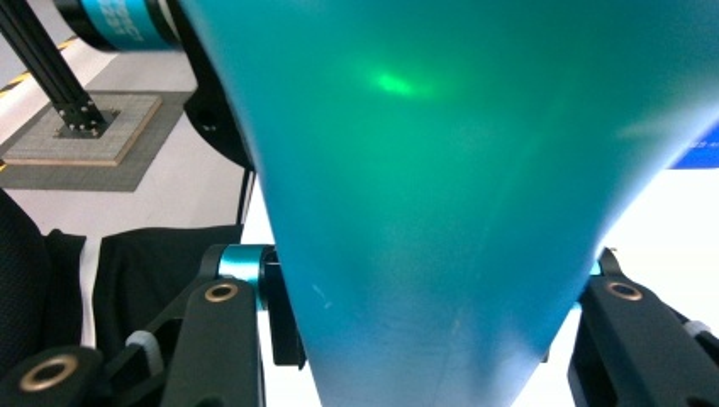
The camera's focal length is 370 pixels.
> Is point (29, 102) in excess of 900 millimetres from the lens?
Yes.
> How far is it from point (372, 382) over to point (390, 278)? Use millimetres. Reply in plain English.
The distance from point (372, 382) to point (390, 278) is 34 millimetres.
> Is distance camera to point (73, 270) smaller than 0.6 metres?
Yes.
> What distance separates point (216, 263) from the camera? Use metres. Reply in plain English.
Point (216, 263) appears at a camera distance of 0.085 metres.
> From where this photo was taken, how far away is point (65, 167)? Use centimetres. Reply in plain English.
In camera coordinates, point (65, 167) has a depth of 141.2 centimetres.
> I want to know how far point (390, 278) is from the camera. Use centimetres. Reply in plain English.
The estimated depth of point (390, 278) from the camera is 5.7 centimetres.
